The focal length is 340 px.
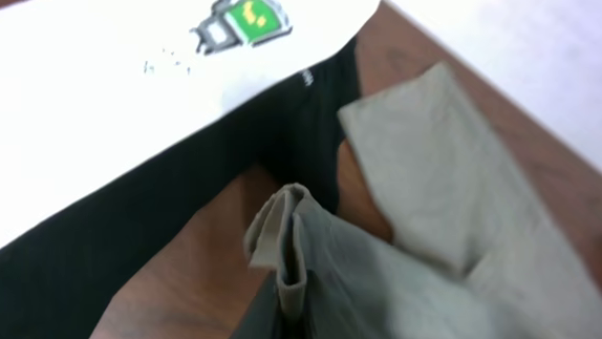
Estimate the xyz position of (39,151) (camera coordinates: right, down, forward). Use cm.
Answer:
(-22.2, -1.5, 28.0)

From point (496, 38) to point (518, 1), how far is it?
6.2 centimetres

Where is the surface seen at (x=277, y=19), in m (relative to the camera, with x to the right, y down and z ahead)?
(-0.030, -0.190, 0.429)

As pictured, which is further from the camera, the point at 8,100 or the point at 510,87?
the point at 510,87

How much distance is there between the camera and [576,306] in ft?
1.579

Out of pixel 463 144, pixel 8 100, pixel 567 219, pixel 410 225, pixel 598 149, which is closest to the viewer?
pixel 8 100

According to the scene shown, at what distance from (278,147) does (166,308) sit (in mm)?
189

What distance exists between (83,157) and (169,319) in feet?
0.523

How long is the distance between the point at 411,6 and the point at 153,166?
1.558 ft

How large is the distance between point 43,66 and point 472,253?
52.1cm

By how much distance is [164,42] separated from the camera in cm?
35.8

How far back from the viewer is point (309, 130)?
0.392 m

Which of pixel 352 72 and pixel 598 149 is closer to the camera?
pixel 352 72

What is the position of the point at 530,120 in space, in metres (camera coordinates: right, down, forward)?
(0.409, -0.088, 0.614)

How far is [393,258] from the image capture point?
396 millimetres

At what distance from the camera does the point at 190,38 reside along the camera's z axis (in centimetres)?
37.2

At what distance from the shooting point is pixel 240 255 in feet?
1.090

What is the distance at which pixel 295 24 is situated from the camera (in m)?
0.440

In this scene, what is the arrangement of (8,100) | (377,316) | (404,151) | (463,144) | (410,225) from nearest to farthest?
(8,100), (377,316), (410,225), (404,151), (463,144)

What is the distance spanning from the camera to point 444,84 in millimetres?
537

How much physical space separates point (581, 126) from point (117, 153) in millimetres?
723

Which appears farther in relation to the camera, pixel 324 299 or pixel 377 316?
pixel 377 316

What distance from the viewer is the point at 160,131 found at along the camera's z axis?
324 mm
